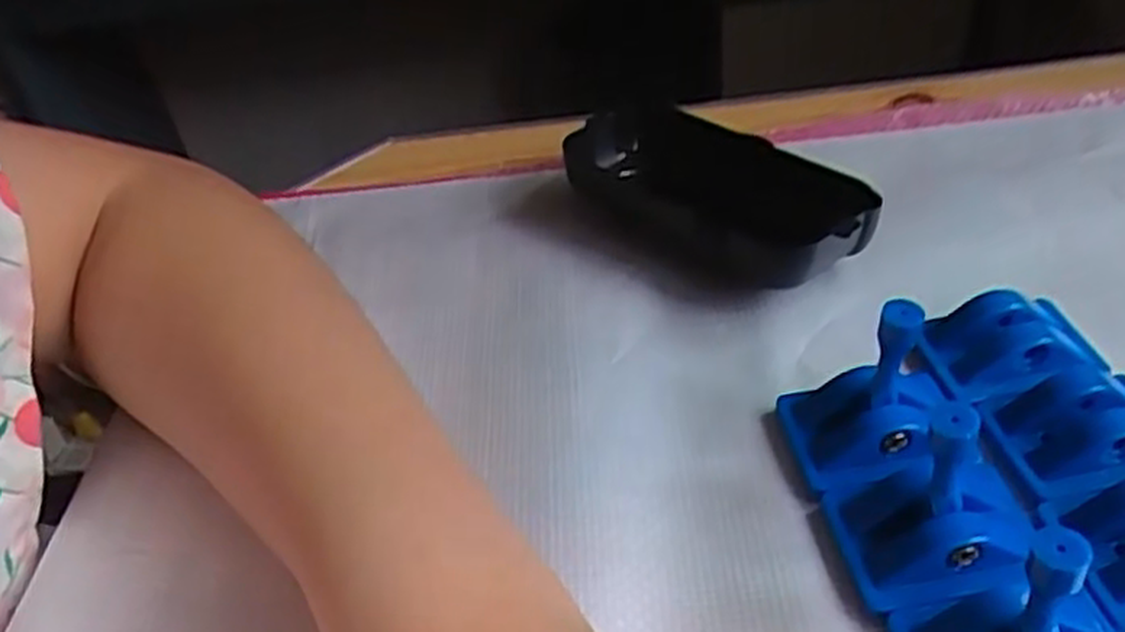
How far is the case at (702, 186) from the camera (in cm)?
32.5
